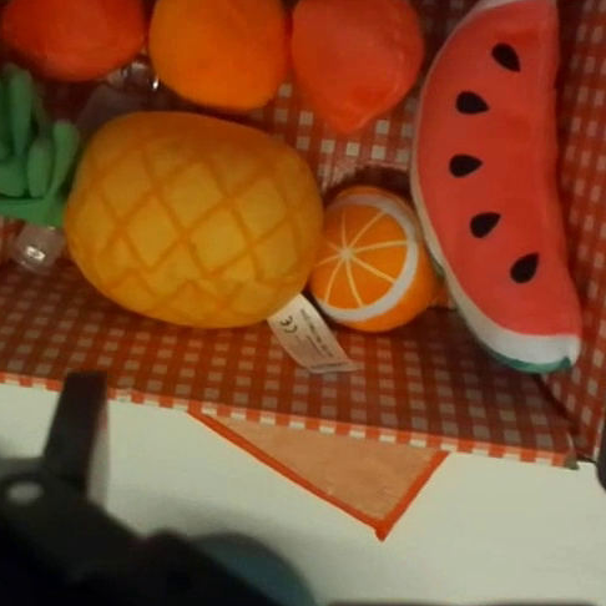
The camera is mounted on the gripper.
* **grip width for the watermelon slice:** 0.05 m.
* **the watermelon slice real-world length:** 0.13 m.
